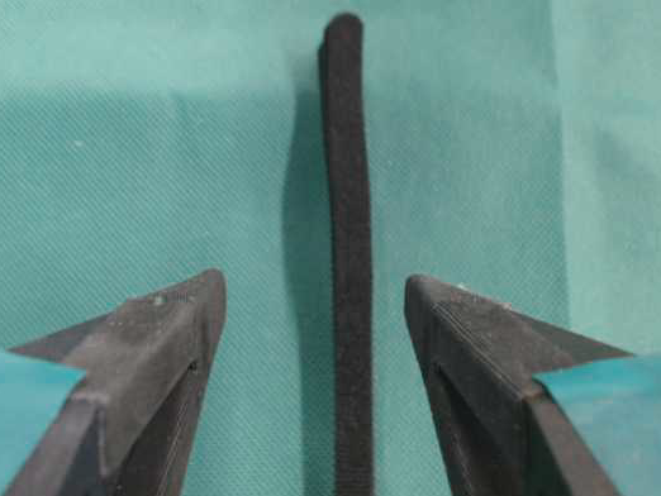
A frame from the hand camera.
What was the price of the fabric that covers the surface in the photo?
The price of the fabric cannot be determined from the photo.
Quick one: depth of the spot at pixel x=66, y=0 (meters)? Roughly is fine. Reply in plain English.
I'd say 0.22 m.
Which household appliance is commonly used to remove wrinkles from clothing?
A clothes iron
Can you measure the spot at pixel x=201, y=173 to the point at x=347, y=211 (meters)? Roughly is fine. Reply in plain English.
roughly 0.04 m
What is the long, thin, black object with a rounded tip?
A black rod-like or strip-like object
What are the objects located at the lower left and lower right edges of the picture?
They appear to be the dark fingers of a gripper, each with a light blue-green section.
